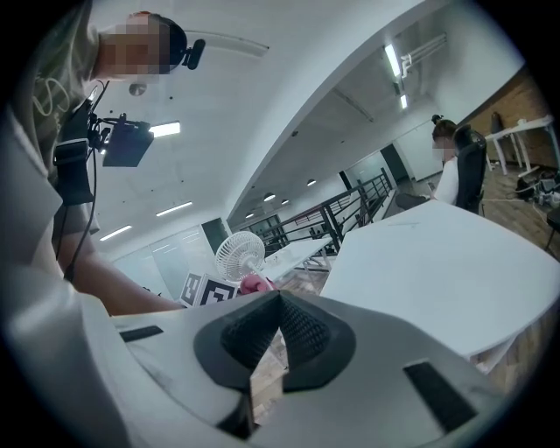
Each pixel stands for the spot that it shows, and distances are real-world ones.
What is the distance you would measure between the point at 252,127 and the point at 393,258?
261.3cm

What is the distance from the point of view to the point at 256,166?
235.4cm

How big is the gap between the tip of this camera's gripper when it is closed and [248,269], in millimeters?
252

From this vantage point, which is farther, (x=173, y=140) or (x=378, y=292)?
(x=173, y=140)

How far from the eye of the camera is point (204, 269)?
4528mm

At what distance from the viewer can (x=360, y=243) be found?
578mm

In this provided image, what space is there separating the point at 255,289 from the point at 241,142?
2.931 metres

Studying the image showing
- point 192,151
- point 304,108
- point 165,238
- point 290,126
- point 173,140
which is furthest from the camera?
point 165,238

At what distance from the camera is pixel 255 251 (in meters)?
0.350

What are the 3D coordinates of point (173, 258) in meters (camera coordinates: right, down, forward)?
(-3.936, 1.335, 4.043)

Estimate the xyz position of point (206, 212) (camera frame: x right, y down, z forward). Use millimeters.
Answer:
(-2897, -423, 4870)

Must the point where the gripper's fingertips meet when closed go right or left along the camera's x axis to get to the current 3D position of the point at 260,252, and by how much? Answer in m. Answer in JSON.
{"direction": "left", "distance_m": 0.047}

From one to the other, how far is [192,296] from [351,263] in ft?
1.675

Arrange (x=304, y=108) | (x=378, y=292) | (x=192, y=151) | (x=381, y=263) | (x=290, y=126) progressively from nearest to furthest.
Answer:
1. (x=378, y=292)
2. (x=381, y=263)
3. (x=304, y=108)
4. (x=290, y=126)
5. (x=192, y=151)

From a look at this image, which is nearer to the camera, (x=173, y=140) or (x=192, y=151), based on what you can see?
(x=173, y=140)

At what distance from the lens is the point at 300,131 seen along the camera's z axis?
3522 mm

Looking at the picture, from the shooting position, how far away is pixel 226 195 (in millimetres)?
4465

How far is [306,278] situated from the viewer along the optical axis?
1988mm

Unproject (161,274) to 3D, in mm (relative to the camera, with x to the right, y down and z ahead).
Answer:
(-4330, 1895, 3685)

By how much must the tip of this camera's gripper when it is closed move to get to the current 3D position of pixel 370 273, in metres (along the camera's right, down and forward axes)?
(0.293, 0.107, 0.244)

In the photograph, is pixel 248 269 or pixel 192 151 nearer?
pixel 248 269

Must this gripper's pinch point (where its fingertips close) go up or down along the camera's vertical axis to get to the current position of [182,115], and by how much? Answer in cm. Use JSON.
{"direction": "up", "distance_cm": 204.5}

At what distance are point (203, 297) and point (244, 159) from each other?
2.936 meters

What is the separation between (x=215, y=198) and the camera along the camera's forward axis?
5.081m

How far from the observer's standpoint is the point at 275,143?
1.781 metres

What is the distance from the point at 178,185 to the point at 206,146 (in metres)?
1.950

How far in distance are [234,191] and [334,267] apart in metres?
3.645
